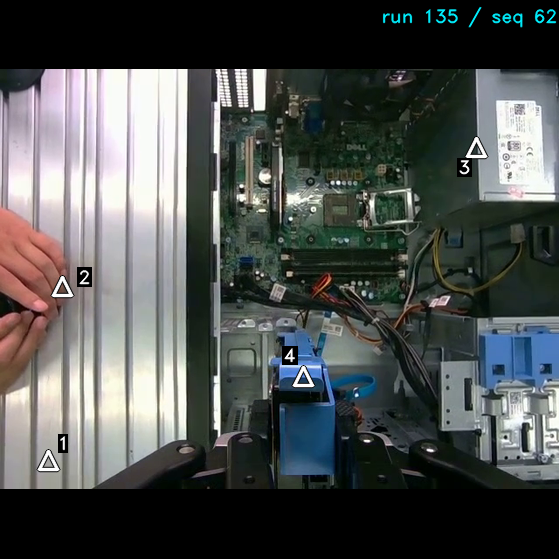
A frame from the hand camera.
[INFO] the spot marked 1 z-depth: 43.5 cm.
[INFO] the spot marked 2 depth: 43.2 cm.
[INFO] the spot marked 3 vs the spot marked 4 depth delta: 18.5 cm.
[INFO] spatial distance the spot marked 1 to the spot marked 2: 22.0 cm.
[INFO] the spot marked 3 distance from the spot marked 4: 29.9 cm.
